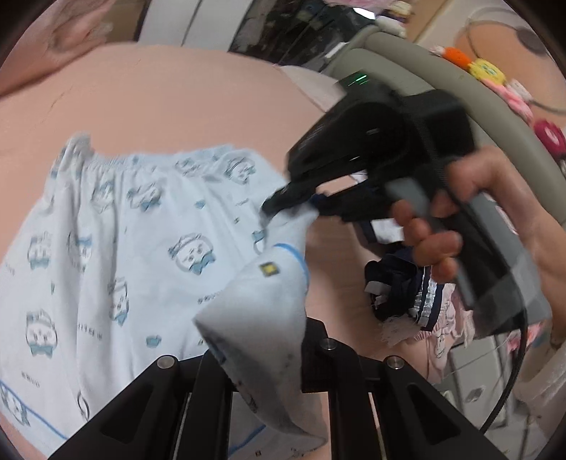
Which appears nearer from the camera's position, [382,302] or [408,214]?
[408,214]

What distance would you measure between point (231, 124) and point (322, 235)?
0.267 metres

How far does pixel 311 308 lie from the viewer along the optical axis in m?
0.212

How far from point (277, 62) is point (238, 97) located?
1519mm

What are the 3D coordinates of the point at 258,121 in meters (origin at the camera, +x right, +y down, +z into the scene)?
(-0.049, -0.229, 0.422)

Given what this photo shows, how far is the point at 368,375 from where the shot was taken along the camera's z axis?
0.212 feet

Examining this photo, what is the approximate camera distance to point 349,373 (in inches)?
2.45

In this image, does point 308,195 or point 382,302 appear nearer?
point 308,195

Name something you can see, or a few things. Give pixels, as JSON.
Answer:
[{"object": "grey curved rail", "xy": [461, 81]}]

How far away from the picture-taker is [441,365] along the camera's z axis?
21.6cm

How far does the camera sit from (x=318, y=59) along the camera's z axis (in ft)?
5.146

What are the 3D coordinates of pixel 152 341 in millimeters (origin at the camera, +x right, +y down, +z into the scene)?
(-86, 72, 113)

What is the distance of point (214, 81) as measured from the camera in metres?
0.488

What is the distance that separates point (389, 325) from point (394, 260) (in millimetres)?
82

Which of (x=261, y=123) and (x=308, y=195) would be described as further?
(x=261, y=123)

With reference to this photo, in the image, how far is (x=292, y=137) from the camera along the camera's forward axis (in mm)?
433

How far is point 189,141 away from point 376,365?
342mm

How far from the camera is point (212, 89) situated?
45.0 centimetres
